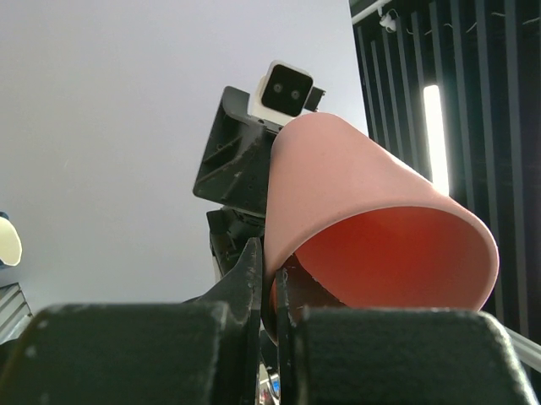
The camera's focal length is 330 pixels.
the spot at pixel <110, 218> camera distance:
75.5 centimetres
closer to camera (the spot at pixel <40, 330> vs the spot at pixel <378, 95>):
the spot at pixel <40, 330>
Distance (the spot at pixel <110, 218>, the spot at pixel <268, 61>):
52.8 centimetres
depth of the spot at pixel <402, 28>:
212.4 centimetres
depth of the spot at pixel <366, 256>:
17.5 centimetres
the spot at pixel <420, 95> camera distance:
219.5 centimetres
